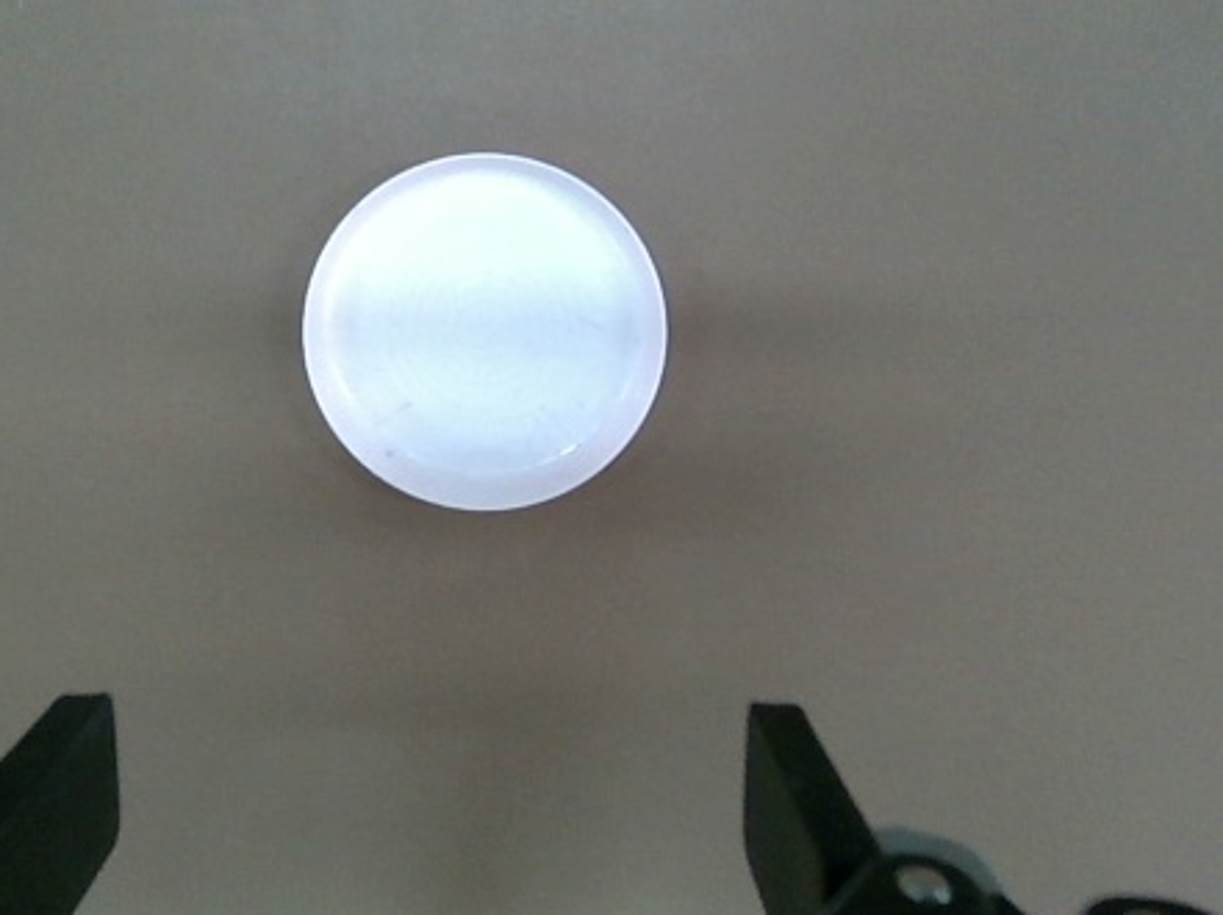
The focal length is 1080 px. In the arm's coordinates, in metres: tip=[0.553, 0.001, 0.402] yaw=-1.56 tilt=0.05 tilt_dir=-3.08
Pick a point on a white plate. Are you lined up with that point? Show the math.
White plate: at (483, 320)
Spot straight below the gripper: (481, 328)
Offset right in the picture ≈ 0.001 m
Offset up in the picture ≈ 0.005 m
Picture right, in the arm's axes = (cos(yaw), sin(yaw)) = (cos(-1.56), sin(-1.56)) = (0.011, -1.000)
Picture up, in the arm's axes = (-sin(yaw), cos(yaw)) = (1.000, 0.011)
Move = offset right * picture right + offset up * picture up = 0.001 * (0.011, -1.000) + 0.005 * (1.000, 0.011) = (0.005, -0.001) m
Target = tip + move = (0.553, 0.001) + (0.005, -0.001) = (0.558, 0.000) m
Length of the move = sqrt(0.005^2 + (-0.001)^2) = 0.005 m
Lined up (within 0.02 m)? 0.005 < 0.02, so yes
